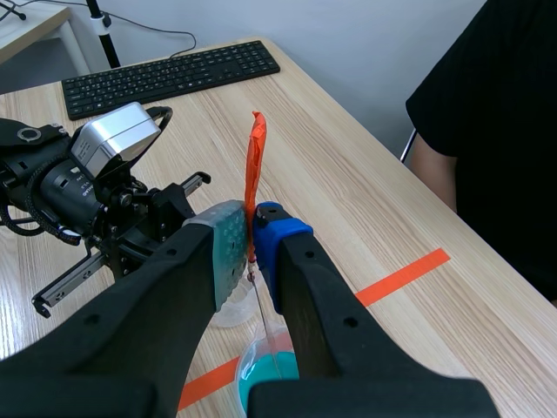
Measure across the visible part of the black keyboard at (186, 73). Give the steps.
Physical size ≈ 41.6 cm
Edge pixels: (65, 100), (270, 56)
Apparent size = √((270 - 65)² + (100 - 56)²) = 210 px
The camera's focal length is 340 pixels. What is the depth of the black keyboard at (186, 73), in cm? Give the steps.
Distance = focal length · physical size / apparent size = 340 · 41.6 / 210 = 67.4 cm
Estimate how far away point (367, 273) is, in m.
0.440
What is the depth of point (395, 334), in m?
0.393
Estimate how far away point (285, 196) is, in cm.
51.8
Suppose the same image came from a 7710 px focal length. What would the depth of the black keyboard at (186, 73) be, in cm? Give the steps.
Distance = focal length · physical size / apparent size = 7710 · 41.6 / 210 = 1527.3 cm
